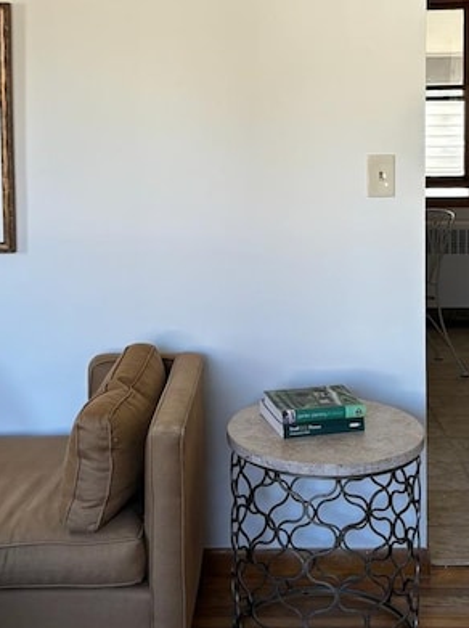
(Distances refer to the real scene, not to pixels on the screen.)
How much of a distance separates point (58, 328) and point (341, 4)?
134cm

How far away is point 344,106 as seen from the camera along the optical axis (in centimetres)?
265

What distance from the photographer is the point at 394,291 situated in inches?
109

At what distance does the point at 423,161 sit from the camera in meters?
2.70

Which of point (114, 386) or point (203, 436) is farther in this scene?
point (203, 436)

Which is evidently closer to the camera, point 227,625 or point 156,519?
point 156,519

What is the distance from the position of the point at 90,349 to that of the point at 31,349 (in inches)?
7.3

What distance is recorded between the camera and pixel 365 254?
2.75 m

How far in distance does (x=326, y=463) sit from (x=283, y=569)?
2.73ft

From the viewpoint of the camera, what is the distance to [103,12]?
261cm

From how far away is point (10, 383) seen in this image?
2.86 metres

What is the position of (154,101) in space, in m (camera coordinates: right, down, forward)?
(-0.25, -0.65, 2.66)

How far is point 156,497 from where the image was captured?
2.14m

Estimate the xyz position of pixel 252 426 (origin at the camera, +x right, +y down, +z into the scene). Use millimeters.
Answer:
(52, 298, 2488)

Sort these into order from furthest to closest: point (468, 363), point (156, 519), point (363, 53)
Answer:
point (468, 363) → point (363, 53) → point (156, 519)

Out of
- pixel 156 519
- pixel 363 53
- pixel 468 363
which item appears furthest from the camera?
pixel 468 363

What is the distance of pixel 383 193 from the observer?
2.70 meters

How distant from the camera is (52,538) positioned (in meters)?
2.19

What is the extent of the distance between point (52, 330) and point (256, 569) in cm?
99

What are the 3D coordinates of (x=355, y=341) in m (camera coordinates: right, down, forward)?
(0.38, 0.08, 2.81)

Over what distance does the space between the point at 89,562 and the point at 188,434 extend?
0.38 meters

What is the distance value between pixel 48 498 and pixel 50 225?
2.80 feet

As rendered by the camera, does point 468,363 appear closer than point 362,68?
No
